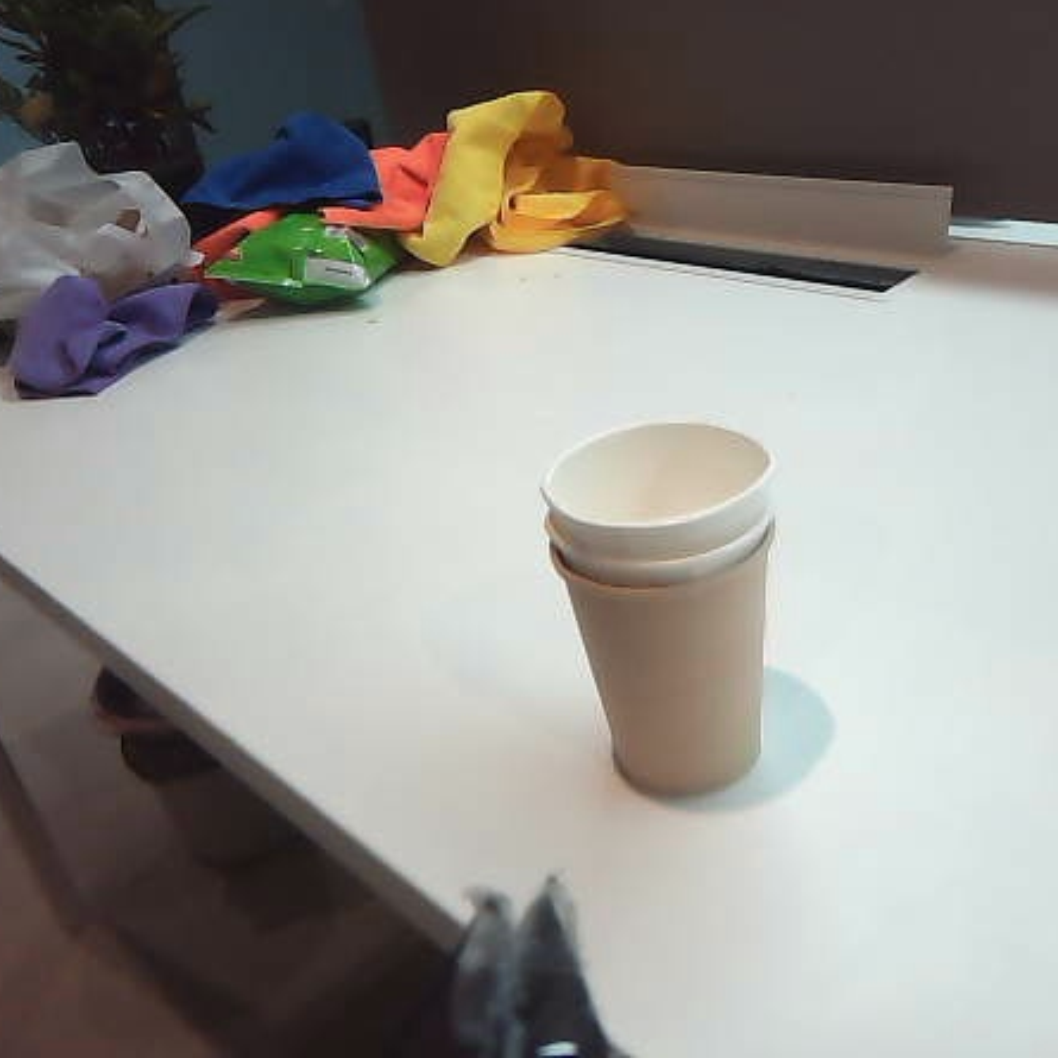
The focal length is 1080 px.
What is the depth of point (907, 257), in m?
0.87
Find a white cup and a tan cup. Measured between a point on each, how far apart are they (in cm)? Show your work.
White cup: at (645, 493), depth: about 38.5 cm
Tan cup: at (676, 652), depth: about 34.1 cm
Difference across the image: about 5.1 cm
Depth difference = 38.5 - 34.1 = 4.4 cm
Distance = sqrt(difference across the image^2 + depth difference^2) = sqrt(5.1^2 + 4.4^2) = 6.7 cm
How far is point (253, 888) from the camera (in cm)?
137.9
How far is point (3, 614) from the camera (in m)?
2.06
